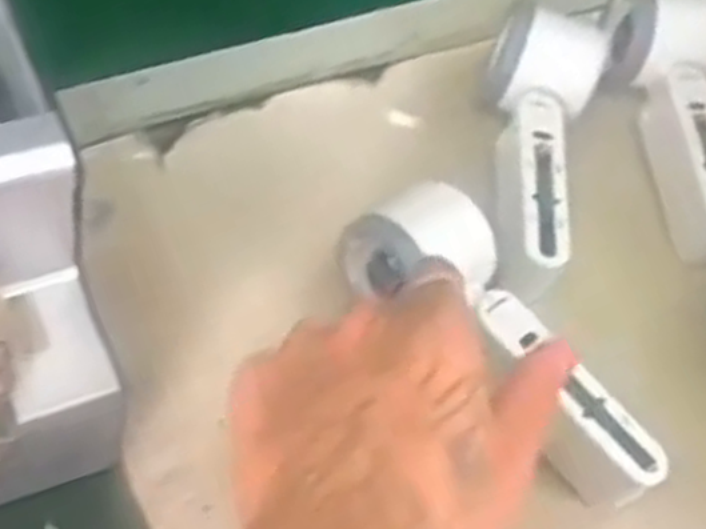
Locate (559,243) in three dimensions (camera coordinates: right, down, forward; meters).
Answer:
(0.096, -0.010, 0.498)

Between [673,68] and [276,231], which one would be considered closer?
[276,231]

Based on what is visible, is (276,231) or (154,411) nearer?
(154,411)

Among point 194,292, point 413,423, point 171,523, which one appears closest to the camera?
point 413,423

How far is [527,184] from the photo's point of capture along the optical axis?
1.684ft

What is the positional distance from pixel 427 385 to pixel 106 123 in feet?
0.862

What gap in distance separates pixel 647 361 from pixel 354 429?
0.241m

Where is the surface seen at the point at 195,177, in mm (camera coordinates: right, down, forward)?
(-80, -44, 519)

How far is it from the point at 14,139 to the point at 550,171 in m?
0.281

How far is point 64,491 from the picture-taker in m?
0.413

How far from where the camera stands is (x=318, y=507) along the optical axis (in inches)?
12.49

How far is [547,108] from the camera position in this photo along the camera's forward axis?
53.5 cm

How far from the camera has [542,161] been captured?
522mm

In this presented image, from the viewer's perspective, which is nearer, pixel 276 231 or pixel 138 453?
pixel 138 453

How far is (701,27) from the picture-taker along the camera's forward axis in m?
0.591

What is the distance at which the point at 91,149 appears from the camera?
19.93 inches

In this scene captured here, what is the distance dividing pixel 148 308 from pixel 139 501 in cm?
9.5

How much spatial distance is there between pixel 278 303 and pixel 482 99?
16.7cm

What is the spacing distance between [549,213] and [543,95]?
7.5 cm

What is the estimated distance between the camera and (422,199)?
1.571ft

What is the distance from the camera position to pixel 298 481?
323 millimetres

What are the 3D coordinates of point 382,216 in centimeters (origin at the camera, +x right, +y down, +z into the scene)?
(1.3, -2.1, 46.6)

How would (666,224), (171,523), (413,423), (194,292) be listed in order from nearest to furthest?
(413,423) → (171,523) → (194,292) → (666,224)
